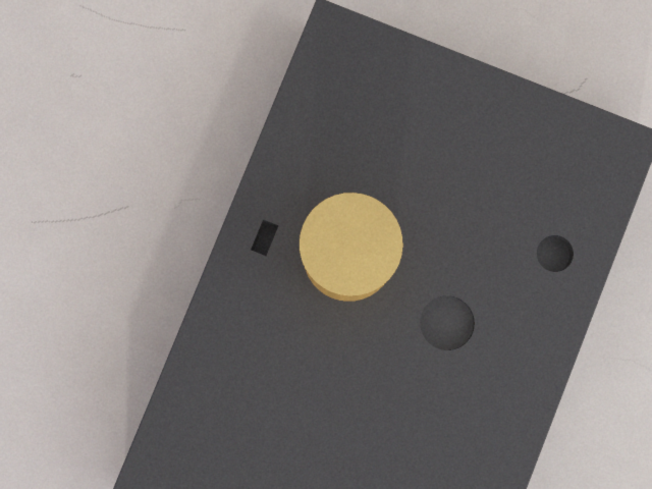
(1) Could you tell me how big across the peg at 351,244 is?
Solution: About 0.031 metres.
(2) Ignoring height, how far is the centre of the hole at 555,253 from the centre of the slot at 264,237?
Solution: About 0.099 metres.
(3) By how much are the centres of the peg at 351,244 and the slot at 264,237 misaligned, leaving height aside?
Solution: About 0.029 metres.
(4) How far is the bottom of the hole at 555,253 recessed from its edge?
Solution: About 0.006 metres.
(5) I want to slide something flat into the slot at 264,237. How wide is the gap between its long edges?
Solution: About 0.006 metres.
